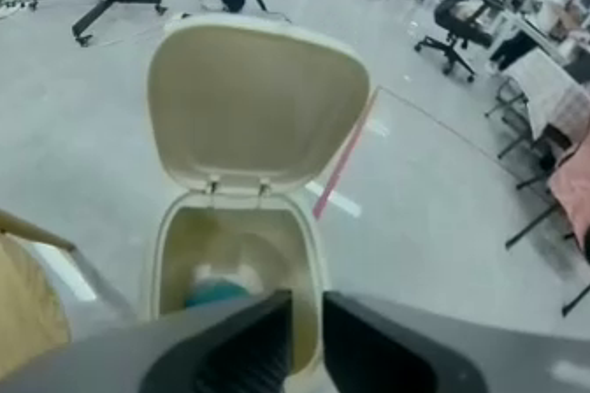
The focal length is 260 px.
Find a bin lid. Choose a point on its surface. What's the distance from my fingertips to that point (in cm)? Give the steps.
Where the fingertips would meet: at (319, 281), depth ≈ 11.0 cm
Bin lid: at (250, 100), depth ≈ 21.1 cm
Ahead = object depth - fingertip depth = 21.1 - 11.0 = 10.1 cm
Right of the fingertips ≈ -5.0 cm
Down from the fingertips ≈ -10.2 cm
Distance = √(ahead² + right² + down²) = √(10.1² + (-5.0)² + (-10.2)²) = 15.2 cm
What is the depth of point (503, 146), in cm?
166.6
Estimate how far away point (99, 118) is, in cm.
79.2
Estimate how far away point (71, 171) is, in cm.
64.9
